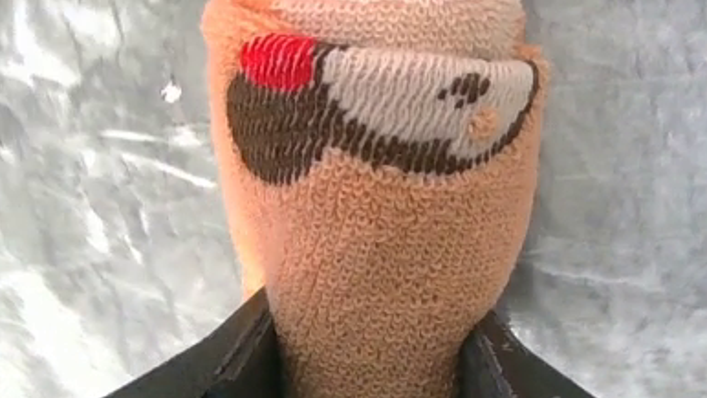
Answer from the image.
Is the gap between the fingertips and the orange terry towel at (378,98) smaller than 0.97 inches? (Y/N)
N
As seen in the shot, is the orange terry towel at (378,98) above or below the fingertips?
above
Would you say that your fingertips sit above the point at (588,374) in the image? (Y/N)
Y
